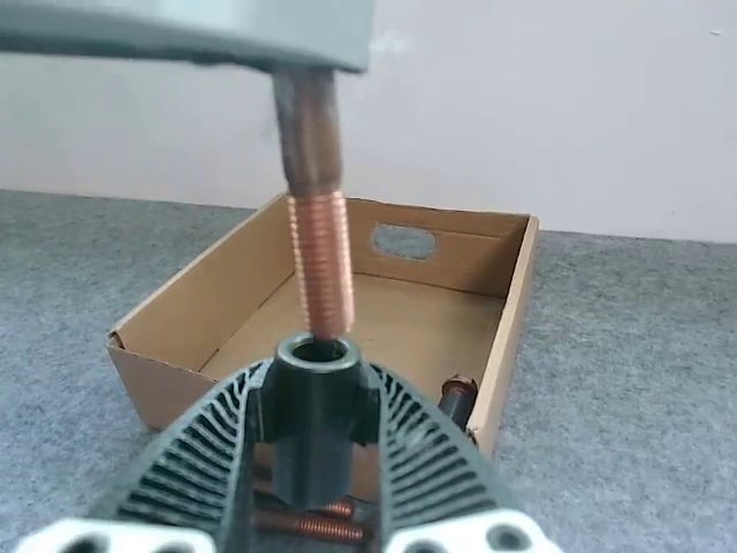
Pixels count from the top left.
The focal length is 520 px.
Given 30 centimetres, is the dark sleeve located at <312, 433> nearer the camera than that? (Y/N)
Y.

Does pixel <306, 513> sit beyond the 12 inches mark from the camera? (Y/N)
N.

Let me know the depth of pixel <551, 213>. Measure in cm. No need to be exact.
44 centimetres.

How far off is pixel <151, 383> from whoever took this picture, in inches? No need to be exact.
10 inches.

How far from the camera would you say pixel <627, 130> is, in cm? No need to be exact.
38 centimetres.

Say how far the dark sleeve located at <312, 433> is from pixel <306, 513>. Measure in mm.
136 millimetres.

